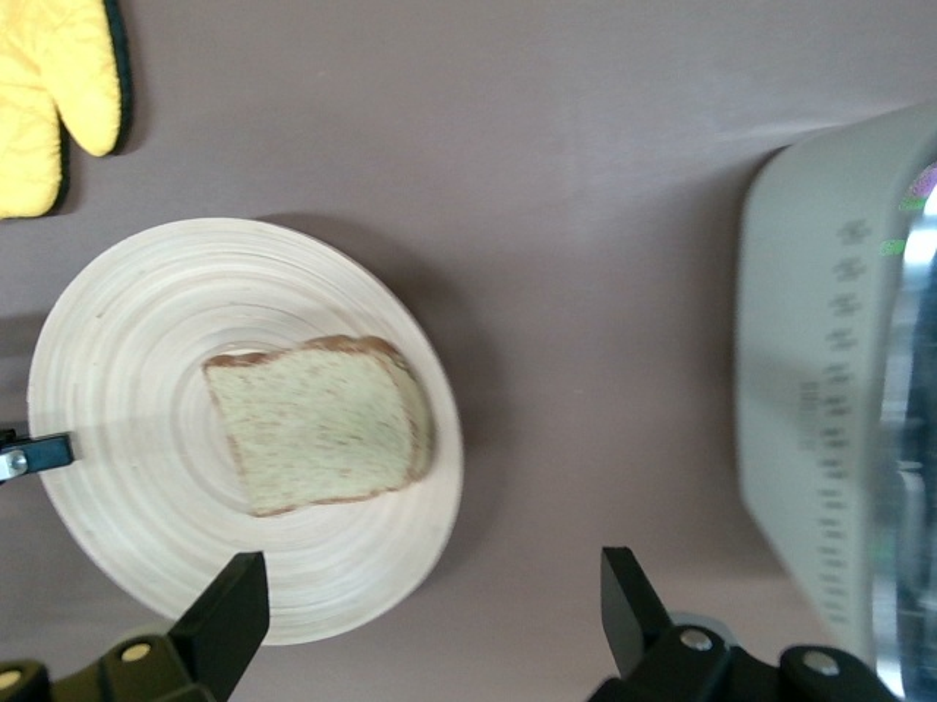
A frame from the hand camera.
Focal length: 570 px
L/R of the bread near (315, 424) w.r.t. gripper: left
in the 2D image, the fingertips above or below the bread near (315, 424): below
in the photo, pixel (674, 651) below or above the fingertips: below
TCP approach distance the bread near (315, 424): 22 cm
